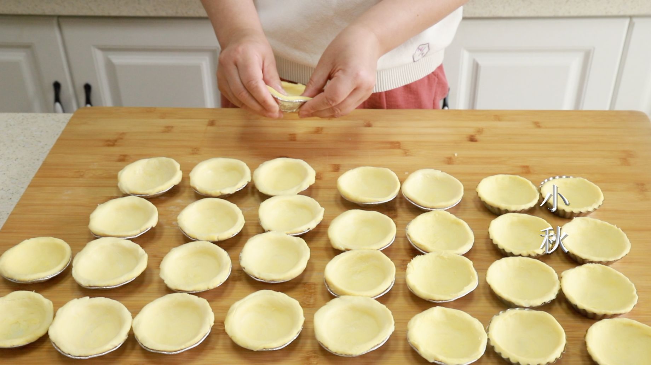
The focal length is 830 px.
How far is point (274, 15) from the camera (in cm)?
95.8
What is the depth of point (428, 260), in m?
0.787
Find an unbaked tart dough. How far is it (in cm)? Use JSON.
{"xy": [90, 326], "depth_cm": 73.2}
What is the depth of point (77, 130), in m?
0.971
